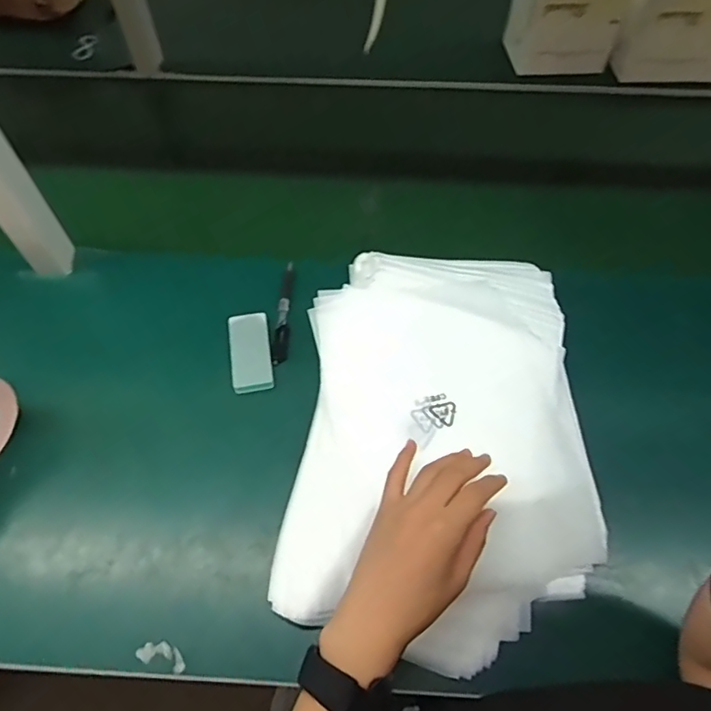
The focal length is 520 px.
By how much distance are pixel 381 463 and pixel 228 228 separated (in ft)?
1.718

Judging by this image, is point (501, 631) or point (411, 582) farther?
point (501, 631)

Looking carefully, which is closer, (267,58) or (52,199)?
(52,199)

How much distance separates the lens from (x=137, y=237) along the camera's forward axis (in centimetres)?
83.8

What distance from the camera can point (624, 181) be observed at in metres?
0.744

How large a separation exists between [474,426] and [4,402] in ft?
1.463

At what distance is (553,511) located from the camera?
0.442 metres

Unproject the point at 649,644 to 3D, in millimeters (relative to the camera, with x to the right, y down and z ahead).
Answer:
(241, 237, 428)

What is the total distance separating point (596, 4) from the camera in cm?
75.7

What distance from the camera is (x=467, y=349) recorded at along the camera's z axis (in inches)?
20.32

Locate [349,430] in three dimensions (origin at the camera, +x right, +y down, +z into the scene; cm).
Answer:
(-0.5, 7.0, 48.3)

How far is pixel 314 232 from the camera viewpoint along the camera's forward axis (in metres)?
0.793

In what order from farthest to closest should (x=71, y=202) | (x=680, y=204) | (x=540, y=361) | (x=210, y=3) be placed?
(x=210, y=3) → (x=71, y=202) → (x=680, y=204) → (x=540, y=361)

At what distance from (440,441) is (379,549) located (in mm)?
142

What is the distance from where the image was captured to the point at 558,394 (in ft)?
1.644

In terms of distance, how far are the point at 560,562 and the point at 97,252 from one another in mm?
616

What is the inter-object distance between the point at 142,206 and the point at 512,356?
630 mm

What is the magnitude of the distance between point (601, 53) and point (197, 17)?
0.840 m

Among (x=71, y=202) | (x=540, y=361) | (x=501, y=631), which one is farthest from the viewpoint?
(x=71, y=202)

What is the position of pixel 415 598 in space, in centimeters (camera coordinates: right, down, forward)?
(3.9, 15.6, 33.5)

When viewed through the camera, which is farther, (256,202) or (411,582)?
(256,202)

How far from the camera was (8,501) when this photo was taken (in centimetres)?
55.5

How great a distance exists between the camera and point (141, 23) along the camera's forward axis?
810 mm
